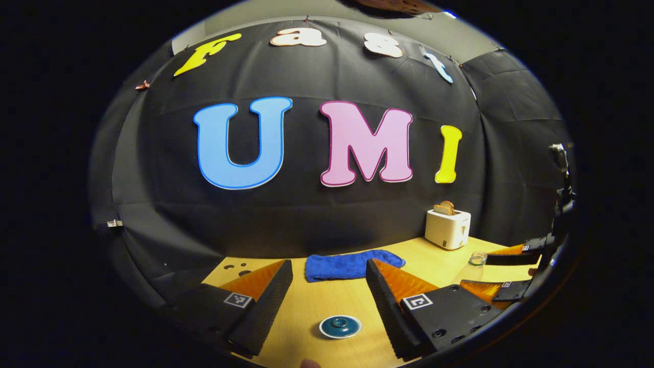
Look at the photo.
Operator: I'd like the distance from the camera to pixel (277, 212).
A. 98 centimetres
B. 14 centimetres
C. 52 centimetres
D. 27 centimetres
Robot: C
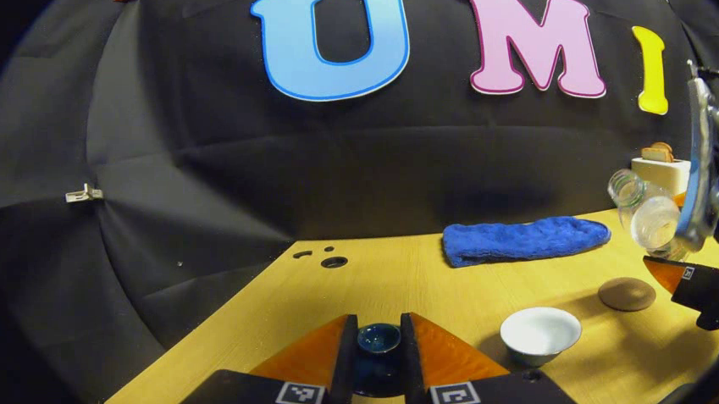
Operator: I'd like the distance from the camera to the white teacup at (540, 334).
A. 41 centimetres
B. 84 centimetres
C. 20 centimetres
D. 10 centimetres
Robot: C
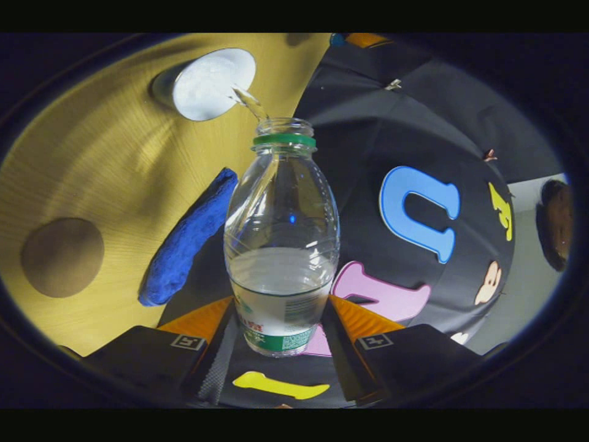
Operator: I'd like the distance from the camera to pixel (232, 269).
A. 10 centimetres
B. 17 centimetres
Robot: A
